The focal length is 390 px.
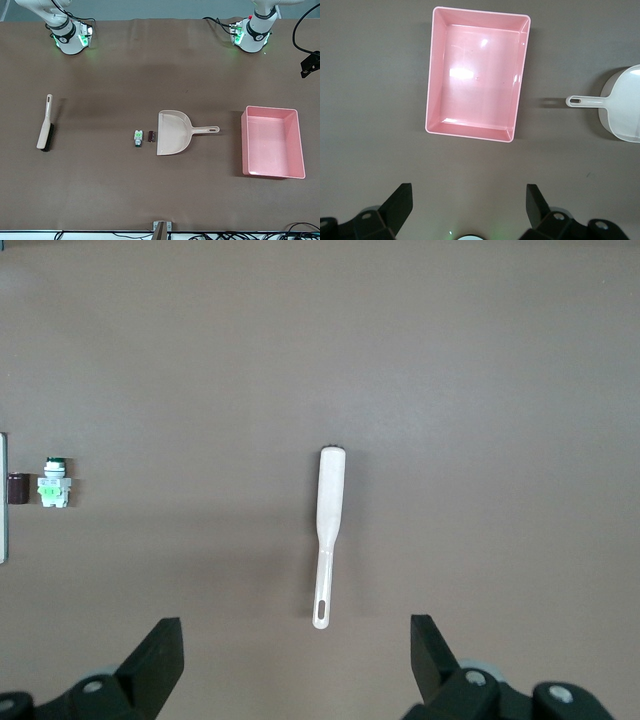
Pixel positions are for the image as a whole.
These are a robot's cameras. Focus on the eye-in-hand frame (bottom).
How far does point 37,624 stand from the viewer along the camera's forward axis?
2.226 feet

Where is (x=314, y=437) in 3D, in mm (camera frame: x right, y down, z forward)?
(-13, -73, 646)

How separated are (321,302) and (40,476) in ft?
1.841

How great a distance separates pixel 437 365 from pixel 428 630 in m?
0.572

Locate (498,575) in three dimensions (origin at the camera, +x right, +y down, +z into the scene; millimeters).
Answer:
(299, 160, 655)

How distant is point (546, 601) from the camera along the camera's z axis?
0.657 metres

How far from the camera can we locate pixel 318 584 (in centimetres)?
60.7

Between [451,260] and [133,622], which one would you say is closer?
[451,260]

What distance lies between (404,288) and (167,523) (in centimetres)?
55.5

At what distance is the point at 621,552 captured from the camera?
647 mm

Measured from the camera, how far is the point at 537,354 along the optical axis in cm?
62.6

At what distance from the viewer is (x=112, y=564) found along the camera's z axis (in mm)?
668

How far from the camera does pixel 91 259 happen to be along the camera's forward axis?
2.068 ft

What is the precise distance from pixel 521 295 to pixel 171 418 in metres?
0.608

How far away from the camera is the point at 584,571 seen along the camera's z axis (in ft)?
2.136
